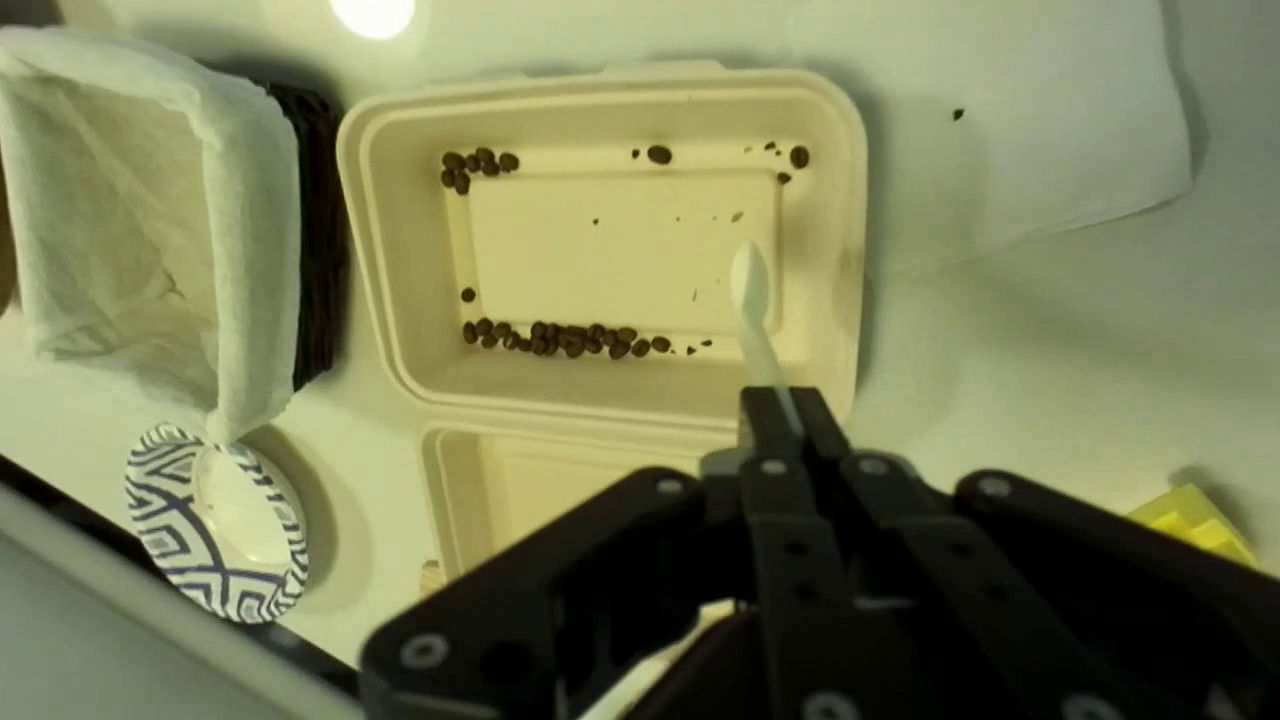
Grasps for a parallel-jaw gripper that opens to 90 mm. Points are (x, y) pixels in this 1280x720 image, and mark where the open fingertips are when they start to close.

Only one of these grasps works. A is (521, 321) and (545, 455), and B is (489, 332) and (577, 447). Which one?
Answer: A

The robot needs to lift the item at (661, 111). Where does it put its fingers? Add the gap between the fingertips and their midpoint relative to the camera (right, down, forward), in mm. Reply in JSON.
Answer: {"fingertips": [[585, 326], [623, 461]], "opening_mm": 75, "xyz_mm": [-21, 17, 378]}

